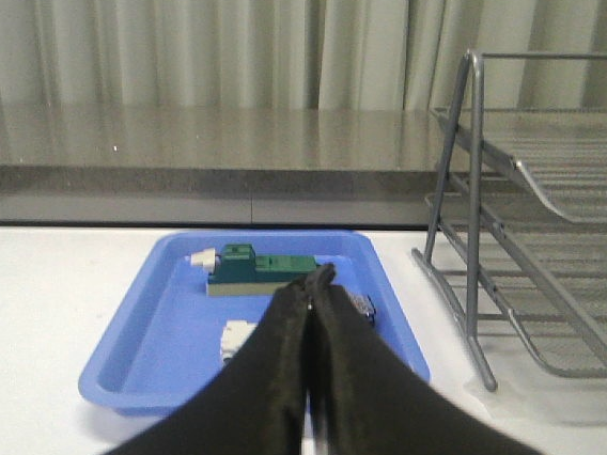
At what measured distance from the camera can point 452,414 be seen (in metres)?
0.069

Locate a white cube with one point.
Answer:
[235,341]

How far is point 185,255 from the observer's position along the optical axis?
25.46 inches

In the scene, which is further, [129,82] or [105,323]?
[129,82]

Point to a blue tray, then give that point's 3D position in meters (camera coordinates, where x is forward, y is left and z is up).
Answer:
(138,341), at (0.475, 0.147, -0.101)

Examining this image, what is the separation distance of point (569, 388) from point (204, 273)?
38.3 cm

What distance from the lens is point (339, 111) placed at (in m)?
1.225

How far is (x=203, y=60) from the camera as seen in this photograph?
1.219 meters

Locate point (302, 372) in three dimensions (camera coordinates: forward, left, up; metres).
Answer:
(0.092, 0.000, -0.025)

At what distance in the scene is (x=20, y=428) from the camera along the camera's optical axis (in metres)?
0.392

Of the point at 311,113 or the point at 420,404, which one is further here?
the point at 311,113

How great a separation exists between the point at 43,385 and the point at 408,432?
1.465 feet

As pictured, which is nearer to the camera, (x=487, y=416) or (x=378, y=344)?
(x=378, y=344)

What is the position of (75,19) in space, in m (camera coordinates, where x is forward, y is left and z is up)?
(1.161, 0.509, 0.464)

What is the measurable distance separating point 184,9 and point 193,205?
0.622m

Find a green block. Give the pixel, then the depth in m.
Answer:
[260,269], 0.560 m

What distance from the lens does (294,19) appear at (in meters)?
1.178

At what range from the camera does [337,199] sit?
745 millimetres

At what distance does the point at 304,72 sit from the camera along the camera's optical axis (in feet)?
3.991

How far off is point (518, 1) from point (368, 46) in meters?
0.336
